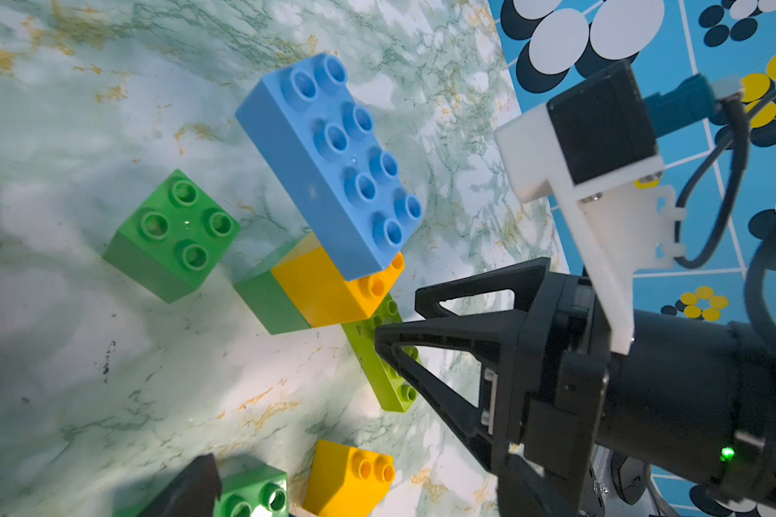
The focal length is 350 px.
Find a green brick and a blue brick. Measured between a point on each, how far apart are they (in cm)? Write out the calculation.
Green brick: pixel (267, 306), depth ≈ 17.0 cm
Blue brick: pixel (331, 156), depth ≈ 10.3 cm
Gap across the image ≈ 5.8 cm
Depth gap = 17.0 − 10.3 = 6.7 cm
Total distance = √(gap across the image² + depth gap²) = √(5.8² + 6.7²) = 8.9 cm
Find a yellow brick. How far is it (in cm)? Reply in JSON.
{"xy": [320, 295], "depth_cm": 14.1}
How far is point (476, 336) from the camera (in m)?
0.140
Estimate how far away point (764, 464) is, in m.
0.110
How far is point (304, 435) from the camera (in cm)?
19.0
